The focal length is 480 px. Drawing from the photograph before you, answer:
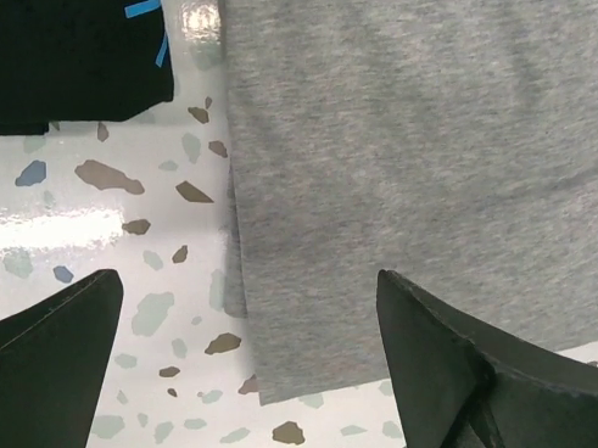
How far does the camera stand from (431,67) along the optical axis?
0.194 meters

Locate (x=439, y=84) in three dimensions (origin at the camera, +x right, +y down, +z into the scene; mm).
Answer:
(58, -58, 197)

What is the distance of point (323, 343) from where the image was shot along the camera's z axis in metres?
0.231

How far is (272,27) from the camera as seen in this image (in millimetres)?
183

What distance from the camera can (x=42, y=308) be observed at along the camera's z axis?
0.104 m

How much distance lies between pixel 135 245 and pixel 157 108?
65 millimetres

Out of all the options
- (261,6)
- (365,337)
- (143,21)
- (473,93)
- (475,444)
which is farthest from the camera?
(365,337)

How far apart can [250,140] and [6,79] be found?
92mm

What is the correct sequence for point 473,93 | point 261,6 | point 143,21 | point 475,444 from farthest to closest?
point 473,93 → point 261,6 → point 143,21 → point 475,444

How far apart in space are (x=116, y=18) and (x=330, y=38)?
0.084 metres

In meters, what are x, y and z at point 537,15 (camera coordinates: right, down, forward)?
(0.097, -0.085, 0.193)

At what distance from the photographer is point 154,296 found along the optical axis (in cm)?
23.3

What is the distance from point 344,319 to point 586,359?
176 mm

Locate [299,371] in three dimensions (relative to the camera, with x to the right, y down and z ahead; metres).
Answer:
(0.000, 0.072, 0.234)

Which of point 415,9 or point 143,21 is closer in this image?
point 143,21

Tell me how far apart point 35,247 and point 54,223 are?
0.048 feet

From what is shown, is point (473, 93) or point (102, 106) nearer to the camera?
point (102, 106)

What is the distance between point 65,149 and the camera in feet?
0.672

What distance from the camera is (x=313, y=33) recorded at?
7.29 inches

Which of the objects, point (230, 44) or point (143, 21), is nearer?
point (143, 21)

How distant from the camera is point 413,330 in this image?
11.5cm

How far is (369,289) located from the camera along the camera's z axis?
22.6 centimetres

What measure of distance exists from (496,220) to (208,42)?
156mm
